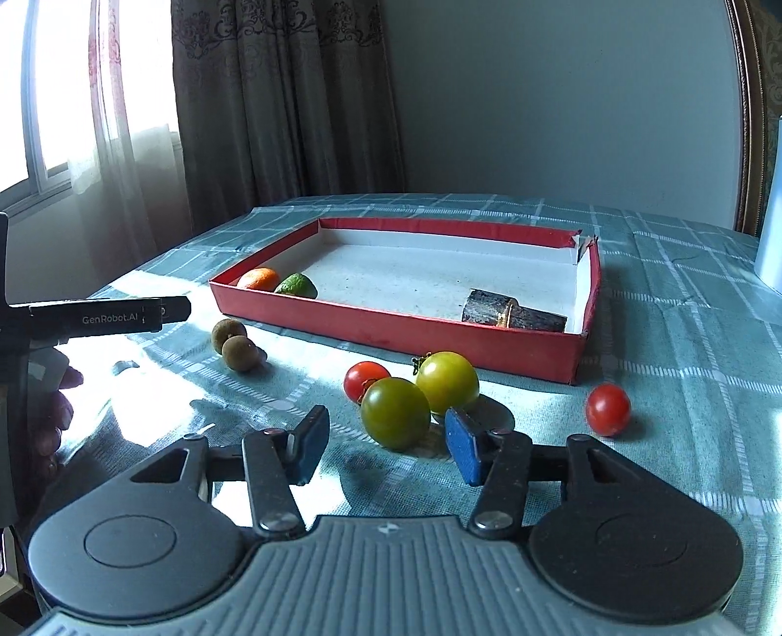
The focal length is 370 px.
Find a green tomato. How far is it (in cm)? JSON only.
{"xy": [395, 414], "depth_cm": 16.3}
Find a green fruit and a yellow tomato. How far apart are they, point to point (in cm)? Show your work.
Green fruit: pixel (295, 284), depth ≈ 29.4 cm
Yellow tomato: pixel (446, 382), depth ≈ 17.7 cm
Offset across the image ≈ 12.1 cm
Depth offset = 29.4 - 17.7 = 11.7 cm
Total distance = √(offset across the image² + depth offset²) = √(12.1² + 11.7²) = 16.8 cm
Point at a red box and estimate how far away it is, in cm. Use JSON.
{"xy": [391, 323], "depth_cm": 23.3}
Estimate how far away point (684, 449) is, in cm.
13.3
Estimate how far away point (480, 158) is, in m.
1.176
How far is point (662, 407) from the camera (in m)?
0.165
